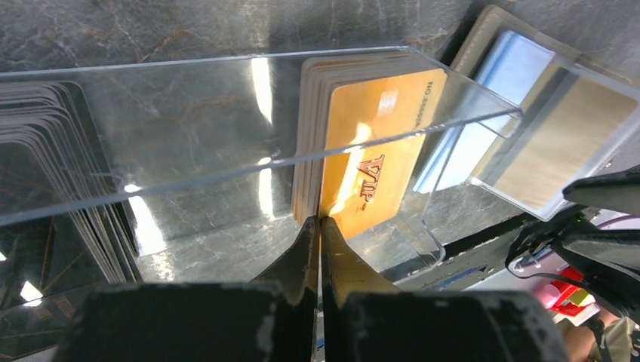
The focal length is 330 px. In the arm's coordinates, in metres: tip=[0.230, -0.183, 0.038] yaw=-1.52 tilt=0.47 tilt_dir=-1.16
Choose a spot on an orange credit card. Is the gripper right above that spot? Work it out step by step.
Orange credit card: at (380, 108)
Where the gripper would land: (304, 196)
Error right in the image ≈ 0.027 m
Error up in the image ≈ 0.052 m
Image right, in the arm's axes = (cos(yaw), sin(yaw)) = (cos(-1.52), sin(-1.52)) = (0.051, -0.999)
Image up, in the arm's axes = (-sin(yaw), cos(yaw)) = (0.999, 0.051)
Move = error right × image right + error up × image up = 0.027 × (0.051, -0.999) + 0.052 × (0.999, 0.051) = (0.053, -0.024) m
New position = tip + move = (0.230, -0.183) + (0.053, -0.024) = (0.283, -0.207) m
Length of the move = √(0.053² + (-0.024)²) = 0.058 m
Lined up (within 0.02 m)? 0.058 ≥ 0.02, so no
